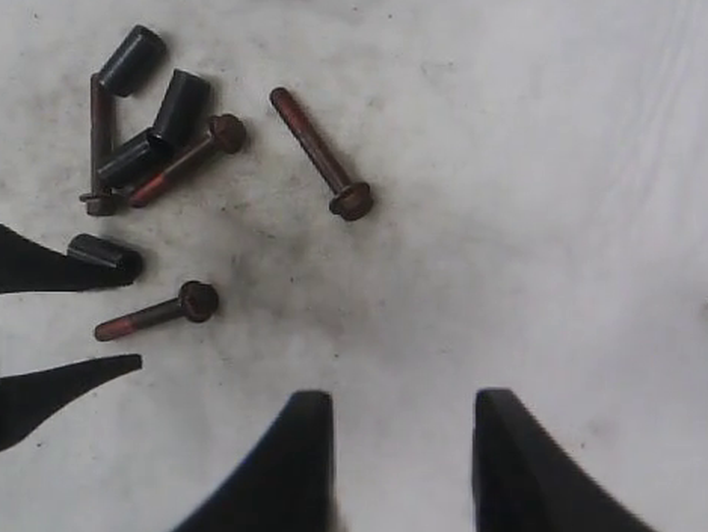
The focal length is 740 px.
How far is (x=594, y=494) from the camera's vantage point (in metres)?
0.085

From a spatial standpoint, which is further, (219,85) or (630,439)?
(219,85)

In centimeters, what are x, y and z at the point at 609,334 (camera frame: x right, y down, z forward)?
(10.1, 2.7, 29.0)

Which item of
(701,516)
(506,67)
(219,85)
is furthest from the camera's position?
(219,85)

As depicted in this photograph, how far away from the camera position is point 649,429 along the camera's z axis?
11.18 inches

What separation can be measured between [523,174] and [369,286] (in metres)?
0.085

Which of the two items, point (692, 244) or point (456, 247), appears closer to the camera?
point (692, 244)

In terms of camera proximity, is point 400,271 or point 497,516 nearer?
point 497,516

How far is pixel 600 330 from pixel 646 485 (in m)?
0.061

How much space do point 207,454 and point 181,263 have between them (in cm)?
9.4

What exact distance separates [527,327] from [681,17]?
0.445ft

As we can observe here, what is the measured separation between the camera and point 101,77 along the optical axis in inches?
15.04

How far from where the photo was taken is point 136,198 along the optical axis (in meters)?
0.382

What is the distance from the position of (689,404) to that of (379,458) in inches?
5.21

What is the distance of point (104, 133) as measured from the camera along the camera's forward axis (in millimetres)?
394

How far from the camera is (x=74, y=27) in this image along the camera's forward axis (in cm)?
41.0

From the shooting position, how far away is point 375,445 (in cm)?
33.5

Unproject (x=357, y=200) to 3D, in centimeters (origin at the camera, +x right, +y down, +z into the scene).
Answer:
(0.1, -2.9, 32.3)

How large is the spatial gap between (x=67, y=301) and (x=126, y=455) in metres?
0.088

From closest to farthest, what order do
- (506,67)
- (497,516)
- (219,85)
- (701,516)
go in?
(497,516), (701,516), (506,67), (219,85)

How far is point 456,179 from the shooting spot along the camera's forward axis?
0.317 metres

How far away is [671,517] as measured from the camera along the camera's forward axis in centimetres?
28.1

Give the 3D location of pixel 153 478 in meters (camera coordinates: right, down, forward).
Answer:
(-0.100, 0.106, 0.388)
